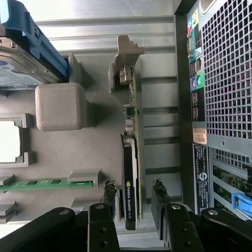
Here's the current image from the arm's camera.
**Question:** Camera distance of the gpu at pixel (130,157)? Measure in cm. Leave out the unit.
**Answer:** 19

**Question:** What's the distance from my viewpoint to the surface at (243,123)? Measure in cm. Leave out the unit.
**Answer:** 15

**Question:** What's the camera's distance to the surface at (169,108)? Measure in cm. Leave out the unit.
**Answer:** 27

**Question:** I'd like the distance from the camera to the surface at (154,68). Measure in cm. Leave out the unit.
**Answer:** 27

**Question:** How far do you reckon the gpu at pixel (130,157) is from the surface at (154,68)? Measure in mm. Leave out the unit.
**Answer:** 136

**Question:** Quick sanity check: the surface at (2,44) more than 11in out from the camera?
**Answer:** no

